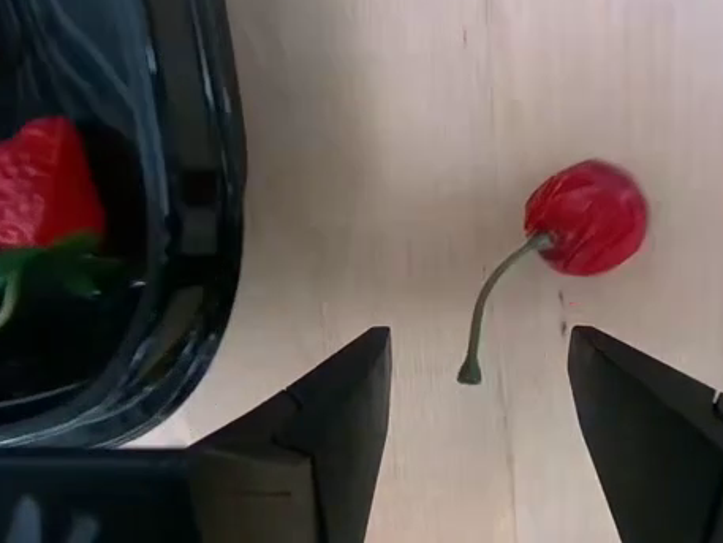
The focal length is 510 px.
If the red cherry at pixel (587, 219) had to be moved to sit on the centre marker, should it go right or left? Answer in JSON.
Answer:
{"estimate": "left"}
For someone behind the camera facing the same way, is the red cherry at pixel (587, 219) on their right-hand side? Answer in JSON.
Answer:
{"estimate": "yes"}
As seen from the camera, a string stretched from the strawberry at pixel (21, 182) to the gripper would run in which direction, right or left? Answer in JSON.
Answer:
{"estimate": "right"}
